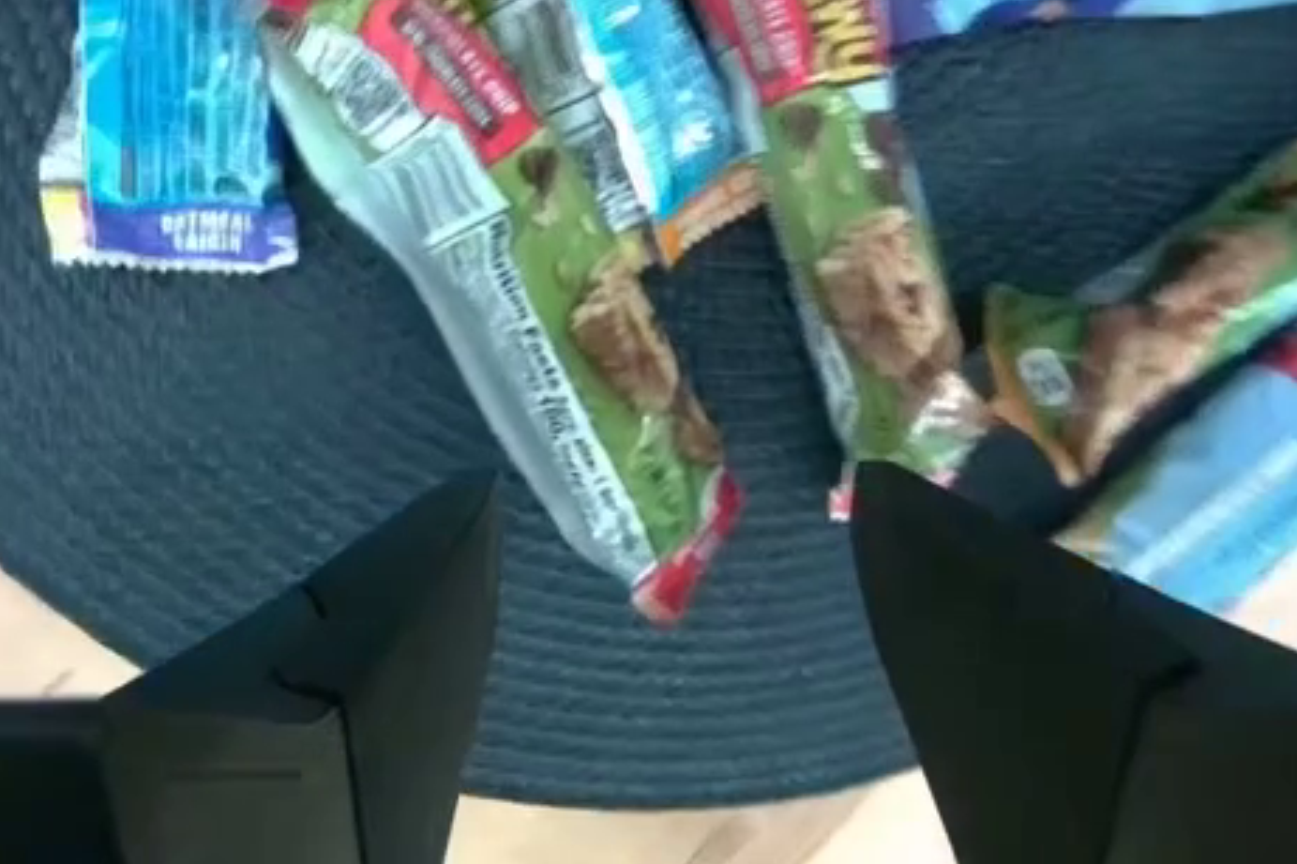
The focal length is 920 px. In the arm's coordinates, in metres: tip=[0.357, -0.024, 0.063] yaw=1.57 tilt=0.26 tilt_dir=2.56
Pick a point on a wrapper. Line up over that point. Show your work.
Wrapper: at (443, 167)
Where the gripper would land: (632, 420)
Gap right in the picture ≈ -0.031 m
Gap up in the picture ≈ 0.042 m
Picture right, in the arm's axes = (cos(yaw), sin(yaw)) = (cos(1.57), sin(1.57)) = (0.001, 1.000)
Picture up, in the arm's axes = (-sin(yaw), cos(yaw)) = (-1.000, 0.001)
Move = gap right × picture right + gap up × picture up = -0.031 × (0.001, 1.000) + 0.042 × (-1.000, 0.001) = (-0.042, -0.031) m
New position = tip + move = (0.357, -0.024) + (-0.042, -0.031) = (0.315, -0.055) m
Distance to move = √((-0.042)² + (-0.031)²) = 0.052 m
Already lined up (within 0.02 m)? 0.052 ≥ 0.02, so no
